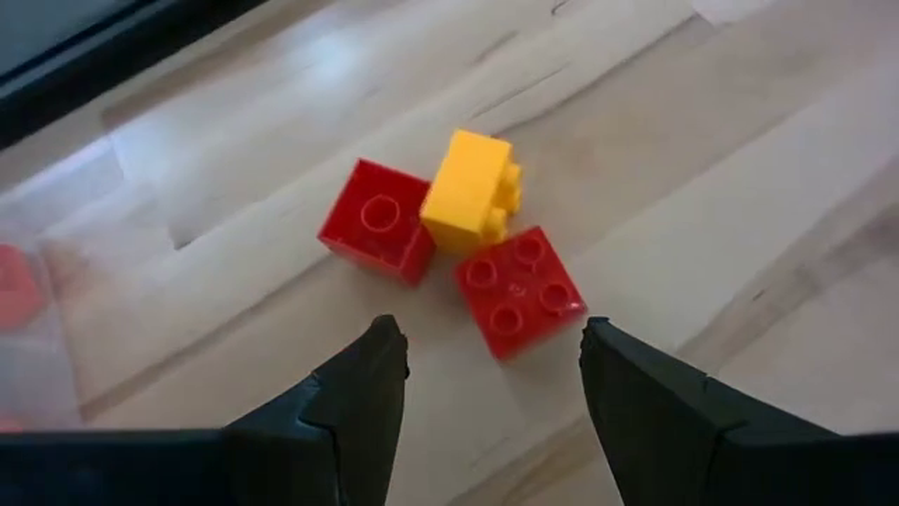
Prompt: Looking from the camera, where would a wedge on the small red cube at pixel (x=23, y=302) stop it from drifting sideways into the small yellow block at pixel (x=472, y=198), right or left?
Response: right

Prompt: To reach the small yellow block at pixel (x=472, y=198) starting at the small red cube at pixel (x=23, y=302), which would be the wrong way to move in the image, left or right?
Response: left

